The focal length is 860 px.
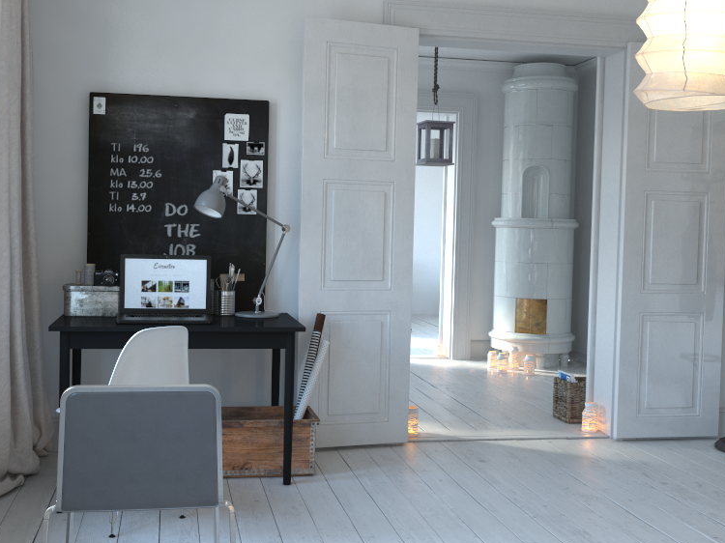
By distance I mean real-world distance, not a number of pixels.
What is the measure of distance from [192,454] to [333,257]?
240cm

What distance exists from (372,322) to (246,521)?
152 centimetres

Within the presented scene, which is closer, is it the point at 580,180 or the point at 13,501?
the point at 13,501

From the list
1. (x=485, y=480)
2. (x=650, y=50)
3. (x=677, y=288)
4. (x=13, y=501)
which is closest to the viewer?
(x=650, y=50)

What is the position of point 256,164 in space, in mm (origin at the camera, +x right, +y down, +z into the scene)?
(-576, -582, 4631)

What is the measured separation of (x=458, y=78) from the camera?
318 inches

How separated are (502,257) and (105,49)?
442 centimetres

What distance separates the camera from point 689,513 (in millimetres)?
3894

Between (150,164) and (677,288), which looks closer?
(150,164)

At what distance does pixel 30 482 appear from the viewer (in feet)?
13.0

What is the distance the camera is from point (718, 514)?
12.8ft

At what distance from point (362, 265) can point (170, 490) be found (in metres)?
2.50

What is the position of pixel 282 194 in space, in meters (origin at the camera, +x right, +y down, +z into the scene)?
(-0.44, -0.43, 4.73)

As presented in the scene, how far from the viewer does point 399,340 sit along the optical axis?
4839mm

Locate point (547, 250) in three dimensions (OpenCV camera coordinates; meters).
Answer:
(1.64, -0.19, 7.68)

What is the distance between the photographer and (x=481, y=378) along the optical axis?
7191 mm

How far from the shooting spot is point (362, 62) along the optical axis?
4.66 m

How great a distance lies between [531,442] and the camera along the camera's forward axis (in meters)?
5.09

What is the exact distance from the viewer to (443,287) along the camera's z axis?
8.42m

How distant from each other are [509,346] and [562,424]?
224cm

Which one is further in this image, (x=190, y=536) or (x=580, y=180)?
(x=580, y=180)

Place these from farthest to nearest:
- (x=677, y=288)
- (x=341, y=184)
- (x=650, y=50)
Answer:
1. (x=677, y=288)
2. (x=341, y=184)
3. (x=650, y=50)

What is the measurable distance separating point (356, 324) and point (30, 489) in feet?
6.09
